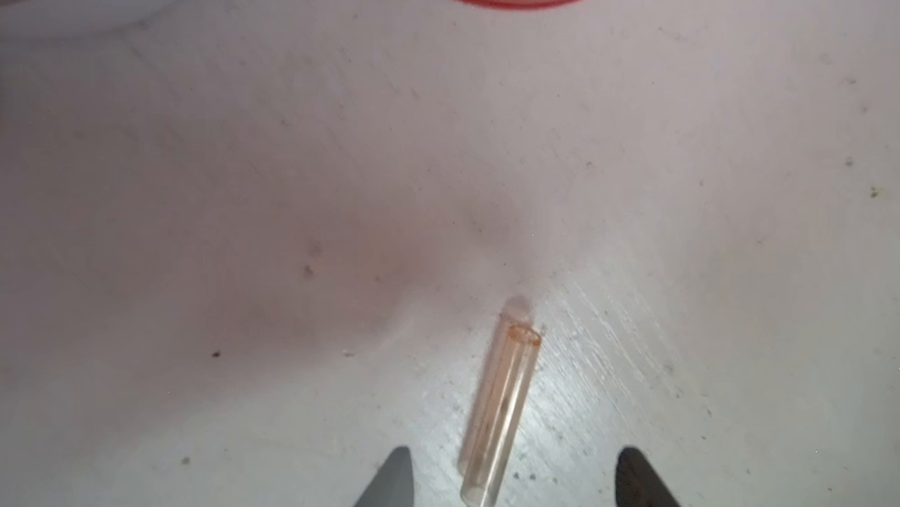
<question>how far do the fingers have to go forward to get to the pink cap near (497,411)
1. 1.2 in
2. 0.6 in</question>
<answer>1</answer>
